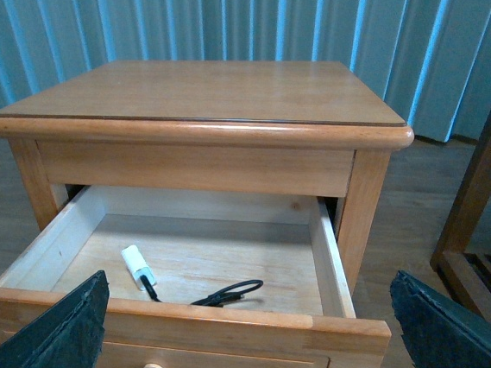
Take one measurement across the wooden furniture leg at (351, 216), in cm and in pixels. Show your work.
Physical size ≈ 3.9 cm
Edge pixels: (341, 214), (371, 222)
Size in pixels = √((371 − 341)² + (222 − 214)²) = 31 px
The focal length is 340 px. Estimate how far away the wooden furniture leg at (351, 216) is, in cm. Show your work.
Distance = focal length × physical size / size in pixels = 340 × 3.9 / 31 = 42.8 cm
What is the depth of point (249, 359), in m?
0.280
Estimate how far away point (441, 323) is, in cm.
7.8
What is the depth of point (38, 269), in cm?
39.8
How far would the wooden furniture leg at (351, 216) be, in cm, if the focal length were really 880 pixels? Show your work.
Distance = focal length × physical size / size in pixels = 880 × 3.9 / 31 = 110.7 cm
